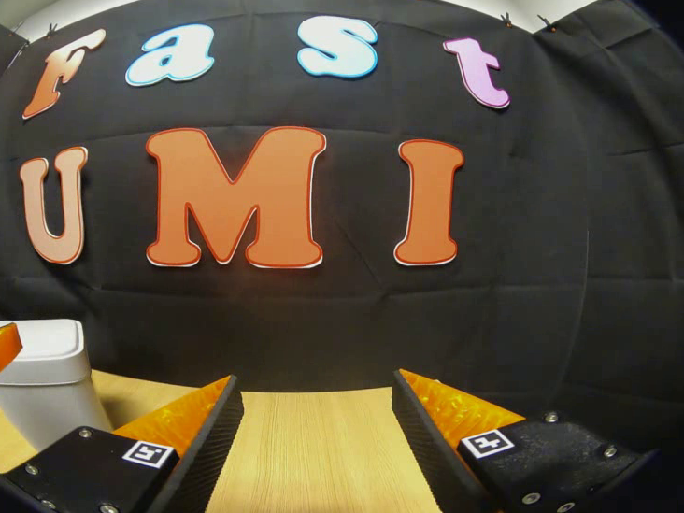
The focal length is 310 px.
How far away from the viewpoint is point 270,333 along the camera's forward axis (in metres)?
0.619

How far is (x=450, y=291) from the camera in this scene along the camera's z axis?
2.311 feet

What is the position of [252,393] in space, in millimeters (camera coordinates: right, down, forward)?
(-191, 351, 610)

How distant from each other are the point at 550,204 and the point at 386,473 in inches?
33.47

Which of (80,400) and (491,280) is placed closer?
(80,400)

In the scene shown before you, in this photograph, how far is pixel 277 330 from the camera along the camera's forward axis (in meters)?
0.621

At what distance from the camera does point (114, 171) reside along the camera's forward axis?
492 millimetres

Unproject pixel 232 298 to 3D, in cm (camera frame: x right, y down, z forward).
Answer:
(-21.9, 9.5, 58.8)

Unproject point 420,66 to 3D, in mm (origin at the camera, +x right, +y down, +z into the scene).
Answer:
(211, -515, 599)

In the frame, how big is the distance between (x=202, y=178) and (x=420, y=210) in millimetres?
454

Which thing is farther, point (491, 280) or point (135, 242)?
point (491, 280)

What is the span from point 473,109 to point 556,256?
0.523m

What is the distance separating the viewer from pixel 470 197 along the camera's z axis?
2.236 ft

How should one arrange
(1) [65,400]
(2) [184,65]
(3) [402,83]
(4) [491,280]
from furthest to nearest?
(4) [491,280], (3) [402,83], (2) [184,65], (1) [65,400]

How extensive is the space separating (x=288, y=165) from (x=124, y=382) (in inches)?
26.93

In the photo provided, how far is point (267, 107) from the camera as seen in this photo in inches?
21.09

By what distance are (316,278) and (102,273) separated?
47.3cm

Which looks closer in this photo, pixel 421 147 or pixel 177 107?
pixel 177 107

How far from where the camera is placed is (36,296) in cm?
43.9

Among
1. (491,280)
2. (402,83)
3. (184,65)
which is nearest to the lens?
(184,65)

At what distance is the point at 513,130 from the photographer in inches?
27.01

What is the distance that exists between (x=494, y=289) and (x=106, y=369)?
100.8cm

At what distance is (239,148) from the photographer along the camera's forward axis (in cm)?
54.0
